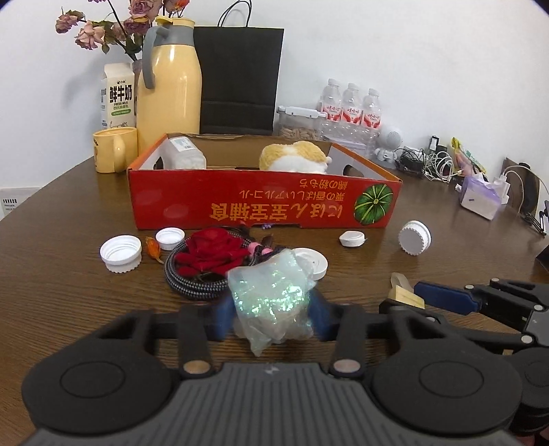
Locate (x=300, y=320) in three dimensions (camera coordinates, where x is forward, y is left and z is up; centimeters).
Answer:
(12.8, -1.4, -4.8)

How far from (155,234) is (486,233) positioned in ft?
1.88

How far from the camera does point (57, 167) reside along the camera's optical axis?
0.67 m

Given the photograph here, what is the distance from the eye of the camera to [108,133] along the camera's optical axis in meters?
0.43

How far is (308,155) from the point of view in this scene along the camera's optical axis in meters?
0.35

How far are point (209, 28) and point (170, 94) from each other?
0.24 m

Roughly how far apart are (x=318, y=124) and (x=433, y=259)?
1.389 feet

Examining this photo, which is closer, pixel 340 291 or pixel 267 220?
pixel 340 291

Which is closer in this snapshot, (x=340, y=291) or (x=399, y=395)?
(x=399, y=395)

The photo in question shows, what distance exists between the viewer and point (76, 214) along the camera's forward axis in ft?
0.90

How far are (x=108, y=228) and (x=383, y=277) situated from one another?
0.31m

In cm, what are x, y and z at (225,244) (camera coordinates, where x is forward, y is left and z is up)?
(20.2, 3.8, -1.2)

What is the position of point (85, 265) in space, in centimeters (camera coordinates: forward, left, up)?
(19.9, 18.1, -3.5)

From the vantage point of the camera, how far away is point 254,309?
0.12 metres

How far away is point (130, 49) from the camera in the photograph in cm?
43.7

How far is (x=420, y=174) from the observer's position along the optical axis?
69.4 centimetres

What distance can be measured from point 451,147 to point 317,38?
0.59 m

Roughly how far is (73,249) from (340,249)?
0.965 feet

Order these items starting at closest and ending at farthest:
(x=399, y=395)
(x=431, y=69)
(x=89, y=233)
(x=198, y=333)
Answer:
(x=399, y=395), (x=198, y=333), (x=89, y=233), (x=431, y=69)

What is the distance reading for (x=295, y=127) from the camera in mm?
581

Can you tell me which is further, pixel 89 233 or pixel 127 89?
pixel 127 89

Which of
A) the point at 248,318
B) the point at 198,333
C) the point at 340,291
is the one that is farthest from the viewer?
the point at 340,291

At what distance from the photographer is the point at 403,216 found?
15.21 inches
